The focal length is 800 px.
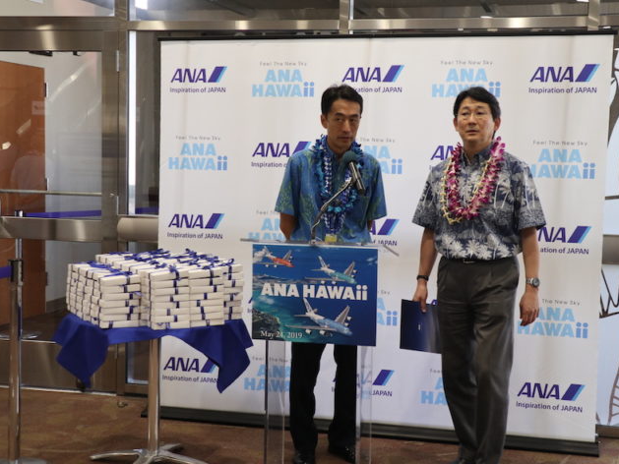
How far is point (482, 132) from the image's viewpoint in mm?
3516

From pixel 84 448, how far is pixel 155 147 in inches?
72.4

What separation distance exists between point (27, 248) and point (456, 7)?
10.1 feet

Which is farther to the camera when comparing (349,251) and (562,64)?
(562,64)

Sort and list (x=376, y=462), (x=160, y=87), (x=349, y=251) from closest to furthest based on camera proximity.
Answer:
1. (x=349, y=251)
2. (x=376, y=462)
3. (x=160, y=87)

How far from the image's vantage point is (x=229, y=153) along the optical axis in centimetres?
452

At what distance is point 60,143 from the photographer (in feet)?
16.8

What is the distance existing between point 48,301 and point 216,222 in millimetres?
1506

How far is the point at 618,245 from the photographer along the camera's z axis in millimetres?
4271

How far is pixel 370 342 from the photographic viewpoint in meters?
3.23

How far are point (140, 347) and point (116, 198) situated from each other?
3.13 ft

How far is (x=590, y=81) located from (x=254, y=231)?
197cm

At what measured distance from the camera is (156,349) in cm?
372

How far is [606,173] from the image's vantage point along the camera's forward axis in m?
4.23

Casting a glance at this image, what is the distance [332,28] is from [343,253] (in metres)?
1.81

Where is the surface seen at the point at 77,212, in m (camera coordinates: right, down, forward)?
(-1.47, -0.12, 5.07)

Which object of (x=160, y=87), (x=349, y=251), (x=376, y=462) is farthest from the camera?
(x=160, y=87)

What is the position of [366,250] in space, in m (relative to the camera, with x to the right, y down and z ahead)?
(0.23, 0.07, 3.20)

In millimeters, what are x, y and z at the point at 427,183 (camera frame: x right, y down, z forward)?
(559, -230, 3752)

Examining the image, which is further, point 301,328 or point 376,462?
point 376,462

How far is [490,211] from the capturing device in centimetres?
349

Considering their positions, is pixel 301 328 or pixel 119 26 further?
pixel 119 26

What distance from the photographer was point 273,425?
3555mm
